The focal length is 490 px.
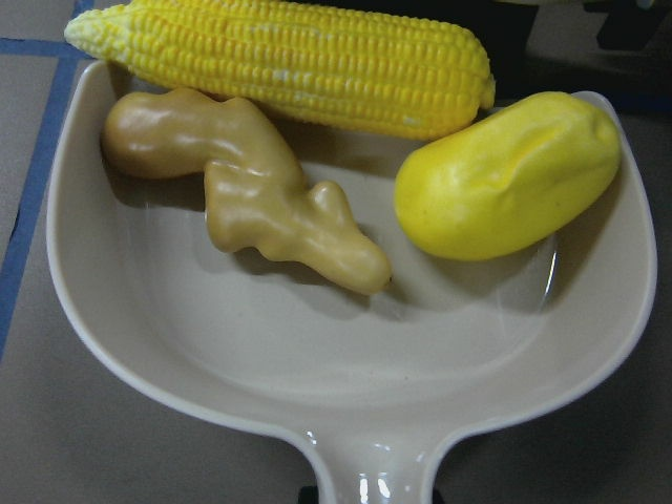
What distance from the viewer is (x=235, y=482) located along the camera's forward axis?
0.193 m

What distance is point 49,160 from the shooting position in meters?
0.229

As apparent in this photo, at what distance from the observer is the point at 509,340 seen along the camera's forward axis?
0.682ft

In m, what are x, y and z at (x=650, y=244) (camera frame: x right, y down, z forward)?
(0.120, -0.004, 0.186)

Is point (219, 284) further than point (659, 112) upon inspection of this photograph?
No

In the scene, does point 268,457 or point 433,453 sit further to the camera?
point 268,457

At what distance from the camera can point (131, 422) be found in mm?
197

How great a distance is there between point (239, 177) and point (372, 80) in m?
0.064

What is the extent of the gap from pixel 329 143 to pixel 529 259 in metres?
0.106

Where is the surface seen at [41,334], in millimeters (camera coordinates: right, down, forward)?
(-124, 33, 205)

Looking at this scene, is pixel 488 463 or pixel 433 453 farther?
pixel 488 463

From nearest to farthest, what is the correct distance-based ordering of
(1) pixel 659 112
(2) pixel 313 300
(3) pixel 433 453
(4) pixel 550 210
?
(3) pixel 433 453, (4) pixel 550 210, (2) pixel 313 300, (1) pixel 659 112

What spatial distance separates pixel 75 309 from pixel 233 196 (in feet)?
0.224

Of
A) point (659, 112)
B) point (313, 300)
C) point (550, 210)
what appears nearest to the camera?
point (550, 210)

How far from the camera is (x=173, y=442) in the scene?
0.196m

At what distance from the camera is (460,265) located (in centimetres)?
21.8

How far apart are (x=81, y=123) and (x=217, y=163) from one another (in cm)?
5.7

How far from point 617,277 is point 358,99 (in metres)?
0.123

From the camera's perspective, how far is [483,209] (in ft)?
0.595

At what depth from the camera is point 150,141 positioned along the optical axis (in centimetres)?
19.3

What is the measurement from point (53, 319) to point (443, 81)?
0.189m

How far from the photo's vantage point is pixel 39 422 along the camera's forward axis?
0.640ft

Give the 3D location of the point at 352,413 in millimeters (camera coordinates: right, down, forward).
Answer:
(6, 60, 187)
